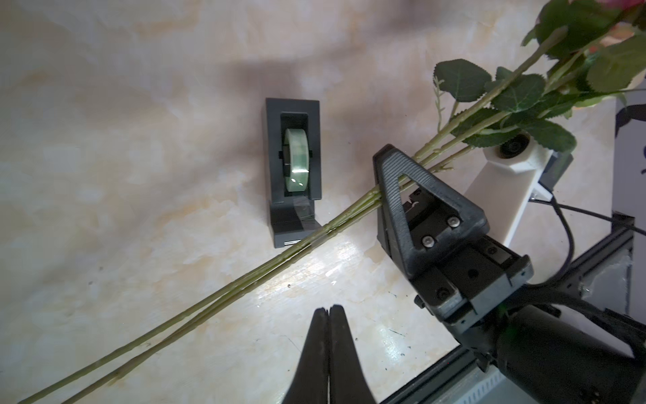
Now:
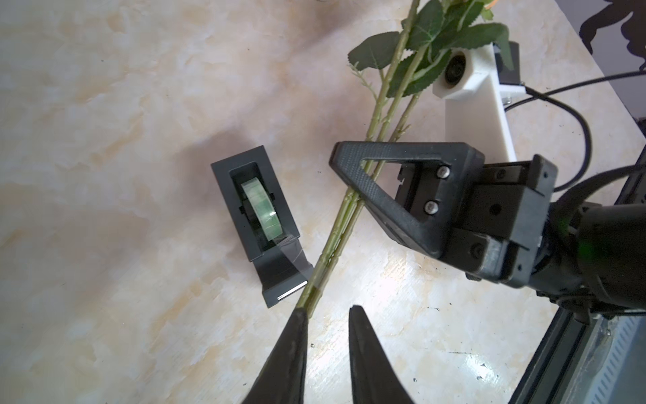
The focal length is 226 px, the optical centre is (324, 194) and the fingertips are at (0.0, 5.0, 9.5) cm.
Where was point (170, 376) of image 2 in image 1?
[163, 266]
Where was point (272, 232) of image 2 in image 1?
[297, 185]
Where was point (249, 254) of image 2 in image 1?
[274, 197]
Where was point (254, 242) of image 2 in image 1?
[281, 189]
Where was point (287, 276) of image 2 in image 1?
[294, 228]
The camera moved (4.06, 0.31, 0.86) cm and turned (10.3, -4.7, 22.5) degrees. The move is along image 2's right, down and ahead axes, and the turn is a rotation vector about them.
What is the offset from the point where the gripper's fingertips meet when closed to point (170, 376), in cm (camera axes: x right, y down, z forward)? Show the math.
Match in image 1: (163, 266)
Lens distortion: small
Without the rotation = (163, 266) rotated by (-10.3, 4.7, -22.5) degrees = (224, 366)
Parallax in x = 224 - 170 = 54 px
Pixels from centre = 224 - 324 = -100 px
Depth = (focal length × move right - pixels from centre × move ahead) / parallax = (226 × 4.06 - (-100) × 0.86) / 54 = (917.56 - (-86)) / 54 = 1003.56 / 54 = 18.6 cm
Right of the camera ≈ -12.8 cm
Down from the camera ≈ 14.1 cm
From the fingertips = (right, down, depth) - fingertips = (-12.8, 14.1, 18.6) - (0.0, 5.0, 9.5) = (-12.8, 9.1, 9.1) cm
Between the fingers? no
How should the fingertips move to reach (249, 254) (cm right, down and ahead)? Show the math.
Match in image 1: (274, 197)
Lens distortion: small
Without the rotation = (274, 197) rotated by (-10.3, 4.7, -22.5) degrees = (305, 253)
Parallax in x = 305 - 249 = 56 px
Pixels from centre = 305 - 324 = -19 px
Depth = (focal length × move right - pixels from centre × move ahead) / parallax = (226 × 4.06 - (-19) × 0.86) / 56 = (917.56 - (-16.34)) / 56 = 933.9 / 56 = 16.7 cm
Right of the camera ≈ -5.6 cm
Down from the camera ≈ 4.1 cm
From the fingertips = (right, down, depth) - fingertips = (-5.6, 4.1, 16.7) - (0.0, 5.0, 9.5) = (-5.6, -0.9, 7.2) cm
Between the fingers? no
